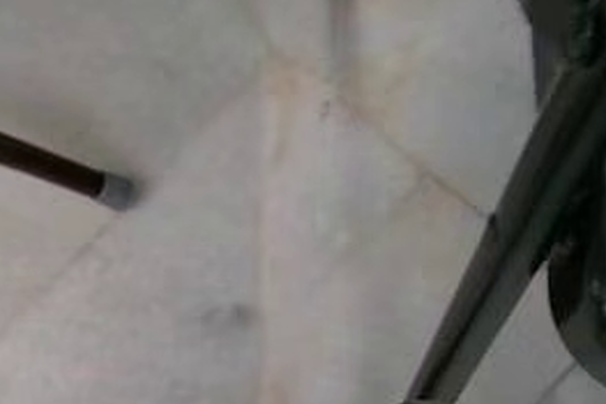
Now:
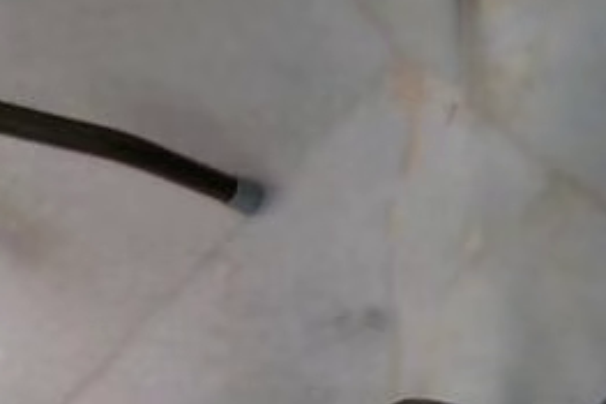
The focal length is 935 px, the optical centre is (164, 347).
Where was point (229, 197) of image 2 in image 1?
[96, 193]
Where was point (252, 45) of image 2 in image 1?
[130, 40]
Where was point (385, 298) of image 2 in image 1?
[254, 295]
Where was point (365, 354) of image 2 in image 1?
[231, 349]
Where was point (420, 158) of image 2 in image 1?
[292, 155]
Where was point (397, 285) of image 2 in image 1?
[265, 281]
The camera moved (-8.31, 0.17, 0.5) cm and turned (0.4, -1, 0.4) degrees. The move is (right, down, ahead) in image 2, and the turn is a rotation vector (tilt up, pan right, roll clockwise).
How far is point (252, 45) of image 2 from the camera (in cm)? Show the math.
Match in image 1: (130, 40)
Lens distortion: small
Without the rotation = (130, 40) rotated by (-0.4, 1, -0.4) degrees = (144, 48)
Disparity in x = 144 - 252 = -108 px
Pixels from centre = 144 - 164 = -20 px
Depth = (focal length * move right - pixels from centre * move ahead) / disparity = (935 * (-8.31) - (-20) * 0.5) / (-108) = (-7769.85 - (-10)) / (-108) = -7759.85 / (-108) = 71.9 cm
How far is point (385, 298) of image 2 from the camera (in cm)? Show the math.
Match in image 1: (254, 295)
Lens distortion: small
Without the rotation = (254, 295) rotated by (-0.4, 1, -0.4) degrees = (270, 301)
Disparity in x = 270 - 385 = -115 px
Pixels from centre = 270 - 164 = 106 px
Depth = (focal length * move right - pixels from centre * move ahead) / disparity = (935 * (-8.31) - 106 * 0.5) / (-115) = (-7769.85 - 53) / (-115) = -7822.85 / (-115) = 68.0 cm
